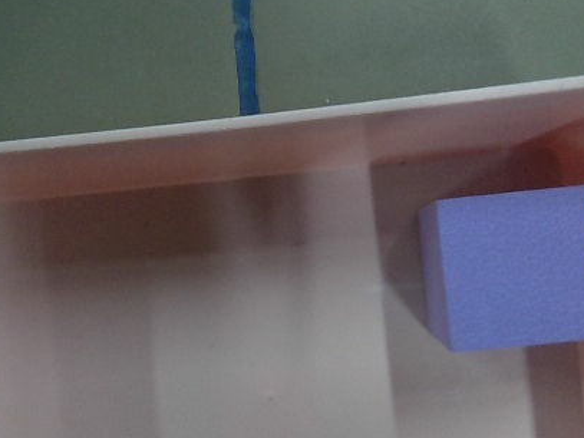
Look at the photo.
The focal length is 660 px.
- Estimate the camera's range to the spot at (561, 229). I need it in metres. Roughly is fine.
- The depth is 0.27 m.
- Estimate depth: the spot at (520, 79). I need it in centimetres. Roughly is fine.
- Depth: 33 cm.
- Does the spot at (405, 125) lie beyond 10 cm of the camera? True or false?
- True
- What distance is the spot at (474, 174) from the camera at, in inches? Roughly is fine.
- About 13 in.
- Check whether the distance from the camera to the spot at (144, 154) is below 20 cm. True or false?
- False
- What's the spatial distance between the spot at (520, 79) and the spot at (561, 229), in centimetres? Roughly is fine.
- It comes to 10 cm.
